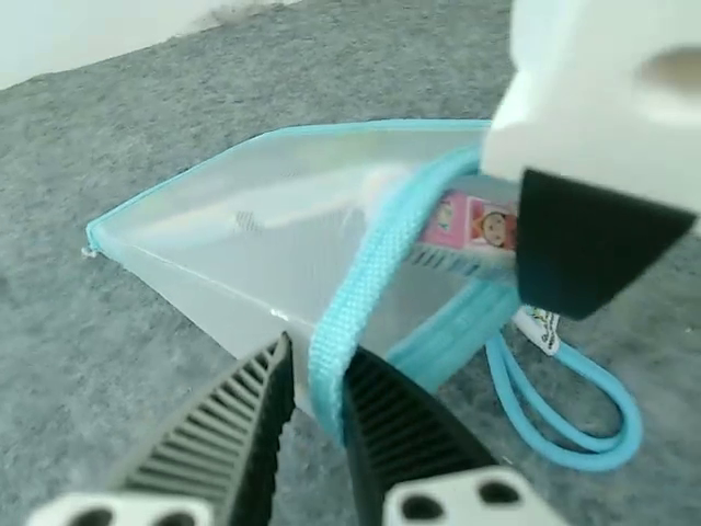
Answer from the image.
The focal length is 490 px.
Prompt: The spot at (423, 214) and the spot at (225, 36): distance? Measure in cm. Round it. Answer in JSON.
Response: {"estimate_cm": 27}

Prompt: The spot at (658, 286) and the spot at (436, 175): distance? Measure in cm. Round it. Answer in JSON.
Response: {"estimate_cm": 14}

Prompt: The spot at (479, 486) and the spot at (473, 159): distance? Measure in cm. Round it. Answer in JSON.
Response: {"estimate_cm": 7}

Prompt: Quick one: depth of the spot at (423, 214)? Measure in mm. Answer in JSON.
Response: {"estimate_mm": 116}

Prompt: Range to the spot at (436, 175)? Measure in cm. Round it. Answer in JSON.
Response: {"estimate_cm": 12}

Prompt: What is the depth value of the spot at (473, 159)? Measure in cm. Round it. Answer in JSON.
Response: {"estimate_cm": 12}

